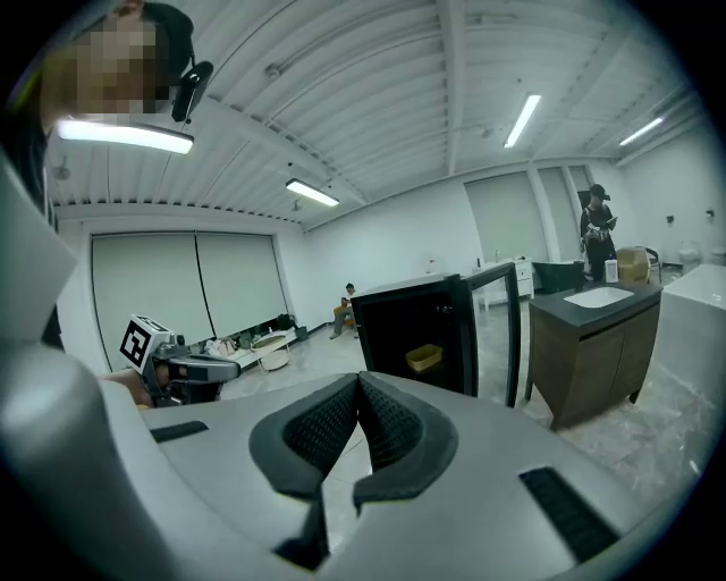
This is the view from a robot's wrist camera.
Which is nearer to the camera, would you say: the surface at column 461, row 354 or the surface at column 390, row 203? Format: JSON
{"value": "surface at column 461, row 354"}
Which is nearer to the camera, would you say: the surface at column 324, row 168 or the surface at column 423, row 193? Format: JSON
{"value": "surface at column 324, row 168"}
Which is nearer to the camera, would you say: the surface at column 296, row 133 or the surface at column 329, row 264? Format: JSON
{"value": "surface at column 296, row 133"}
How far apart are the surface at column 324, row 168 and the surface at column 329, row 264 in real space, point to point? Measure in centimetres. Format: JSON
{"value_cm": 243}
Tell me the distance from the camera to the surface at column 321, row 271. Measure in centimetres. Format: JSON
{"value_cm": 450}
